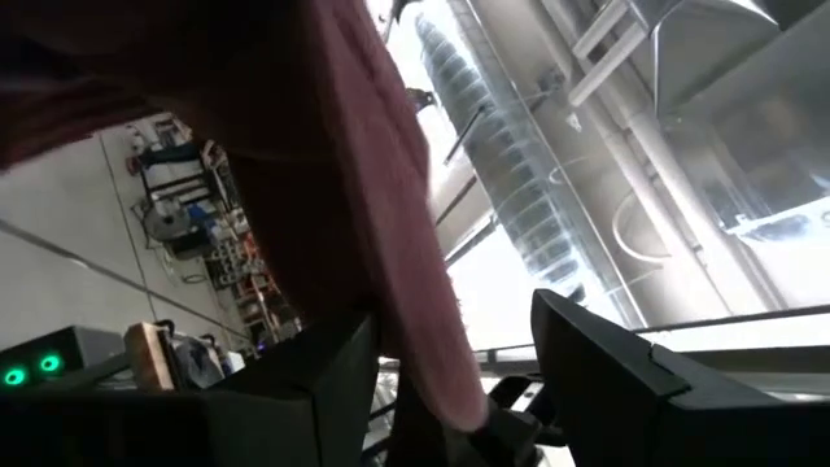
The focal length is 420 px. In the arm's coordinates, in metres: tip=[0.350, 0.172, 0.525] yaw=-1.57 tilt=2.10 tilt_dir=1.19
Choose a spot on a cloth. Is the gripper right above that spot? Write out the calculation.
Cloth: at (335, 109)
Going straight down, the gripper lands at: (420, 328)
Offset right in the picture: about -0.030 m
Offset up in the picture: about -0.047 m, after correcting for the viewing angle (in raw pixels, the point is above the landing spot)
Picture right, in the arm's axes = (cos(yaw), sin(yaw)) = (cos(-1.57), sin(-1.57)) = (0.001, -1.000)
Picture up, in the arm's axes = (-sin(yaw), cos(yaw)) = (1.000, 0.001)
Move = offset right * picture right + offset up * picture up = -0.030 * (0.001, -1.000) + (-0.047) * (1.000, 0.001) = (-0.047, 0.030) m
Goal = tip + move = (0.350, 0.172) + (-0.047, 0.030) = (0.303, 0.202) m
Distance to move = sqrt((-0.047)^2 + 0.030^2) = 0.056 m
Lined up (within 0.02 m)? 0.056 >= 0.02, so no
